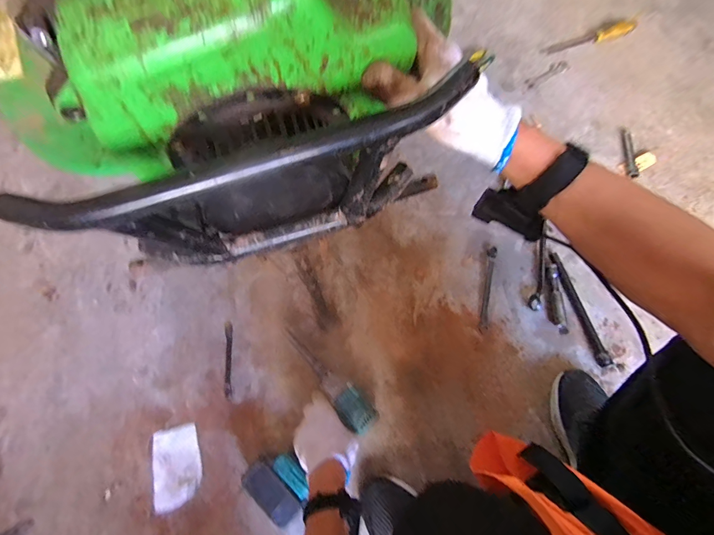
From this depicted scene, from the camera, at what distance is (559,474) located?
0.46 meters

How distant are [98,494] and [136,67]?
755 mm

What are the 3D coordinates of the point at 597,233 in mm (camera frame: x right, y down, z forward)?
(221, -31, 328)

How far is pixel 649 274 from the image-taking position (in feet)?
1.03

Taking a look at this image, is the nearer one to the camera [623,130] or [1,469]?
[1,469]

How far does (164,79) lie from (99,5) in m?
0.05

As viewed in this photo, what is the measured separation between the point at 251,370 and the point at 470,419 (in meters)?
0.45

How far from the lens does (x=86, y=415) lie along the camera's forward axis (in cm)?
68.7

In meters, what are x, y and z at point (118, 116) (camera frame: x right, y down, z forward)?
(-0.176, -0.112, 0.264)

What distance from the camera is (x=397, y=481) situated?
2.162 feet

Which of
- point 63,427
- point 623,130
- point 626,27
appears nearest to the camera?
point 63,427

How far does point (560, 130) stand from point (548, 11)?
1.635 feet

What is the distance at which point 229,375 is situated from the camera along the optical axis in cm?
72.8

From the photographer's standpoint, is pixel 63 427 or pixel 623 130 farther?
pixel 623 130

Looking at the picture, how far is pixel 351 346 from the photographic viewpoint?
2.469 ft

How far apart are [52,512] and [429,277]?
83.4cm

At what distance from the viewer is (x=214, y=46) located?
23.1 centimetres

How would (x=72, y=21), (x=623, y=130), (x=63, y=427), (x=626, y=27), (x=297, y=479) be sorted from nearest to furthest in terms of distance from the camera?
(x=72, y=21) → (x=297, y=479) → (x=63, y=427) → (x=623, y=130) → (x=626, y=27)

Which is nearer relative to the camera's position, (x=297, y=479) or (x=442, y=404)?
(x=297, y=479)

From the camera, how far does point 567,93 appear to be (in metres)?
1.04

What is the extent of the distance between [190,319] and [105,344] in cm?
17.0

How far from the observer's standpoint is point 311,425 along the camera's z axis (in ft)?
2.07

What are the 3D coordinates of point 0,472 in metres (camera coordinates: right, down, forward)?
(-0.641, 0.370, 0.643)
